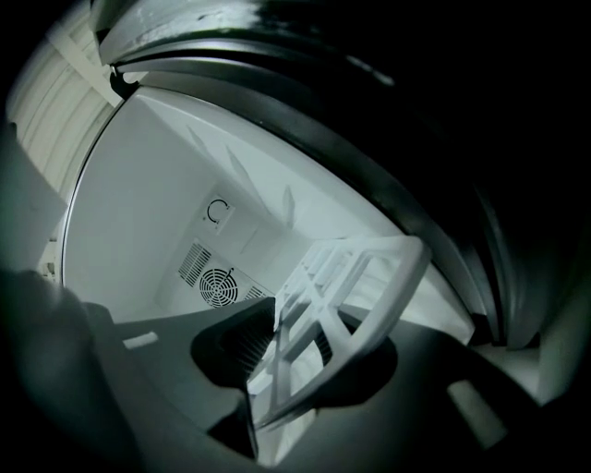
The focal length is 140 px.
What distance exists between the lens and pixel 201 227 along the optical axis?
9.83 inches

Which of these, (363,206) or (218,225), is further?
(218,225)

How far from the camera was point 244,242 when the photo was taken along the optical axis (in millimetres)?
255

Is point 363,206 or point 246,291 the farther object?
point 246,291

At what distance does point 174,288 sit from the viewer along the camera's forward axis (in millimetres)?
240

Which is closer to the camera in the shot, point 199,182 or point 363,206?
point 363,206

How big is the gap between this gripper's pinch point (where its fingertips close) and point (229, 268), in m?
0.19

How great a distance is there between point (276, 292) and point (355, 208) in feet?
0.80

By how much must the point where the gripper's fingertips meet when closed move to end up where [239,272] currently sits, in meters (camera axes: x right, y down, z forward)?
(-0.100, 0.023, 0.145)

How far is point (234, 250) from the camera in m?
0.25

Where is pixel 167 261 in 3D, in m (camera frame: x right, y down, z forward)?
(-0.280, 0.064, 0.238)

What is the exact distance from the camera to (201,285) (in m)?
0.24

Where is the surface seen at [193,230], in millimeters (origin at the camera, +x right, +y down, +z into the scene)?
(-209, -4, 248)

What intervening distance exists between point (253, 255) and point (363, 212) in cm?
23.0

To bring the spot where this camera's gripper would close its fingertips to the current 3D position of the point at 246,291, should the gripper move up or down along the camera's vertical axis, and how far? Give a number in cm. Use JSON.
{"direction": "down", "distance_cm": 6.2}

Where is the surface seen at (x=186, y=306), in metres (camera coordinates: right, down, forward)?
(-0.240, 0.163, 0.241)

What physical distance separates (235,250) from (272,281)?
0.306 feet

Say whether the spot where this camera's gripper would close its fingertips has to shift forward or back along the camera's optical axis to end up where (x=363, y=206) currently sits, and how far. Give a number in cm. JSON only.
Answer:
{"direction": "back", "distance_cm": 5.6}

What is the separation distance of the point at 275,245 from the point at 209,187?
0.18 m

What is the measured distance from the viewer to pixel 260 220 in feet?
0.85

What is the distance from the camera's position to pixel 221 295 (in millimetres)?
245

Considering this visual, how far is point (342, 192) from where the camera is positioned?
51mm

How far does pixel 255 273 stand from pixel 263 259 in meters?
0.03

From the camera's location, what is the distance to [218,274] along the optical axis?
0.25 metres

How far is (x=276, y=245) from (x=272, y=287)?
0.08 m
